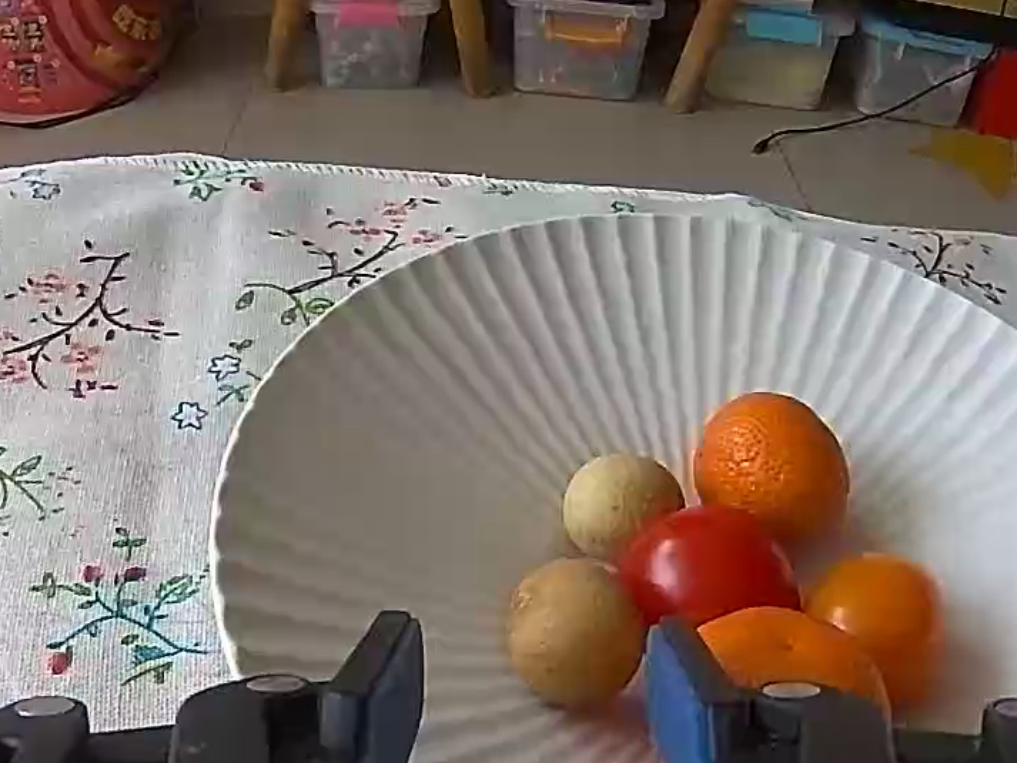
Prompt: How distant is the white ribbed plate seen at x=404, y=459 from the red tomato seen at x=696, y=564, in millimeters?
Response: ~67 millimeters.

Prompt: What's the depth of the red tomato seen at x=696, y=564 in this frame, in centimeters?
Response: ~20.0 centimeters.

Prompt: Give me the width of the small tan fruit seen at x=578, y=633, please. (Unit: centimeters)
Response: ~2.5 centimeters.

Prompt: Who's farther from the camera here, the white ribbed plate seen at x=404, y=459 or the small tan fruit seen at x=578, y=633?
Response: The white ribbed plate.

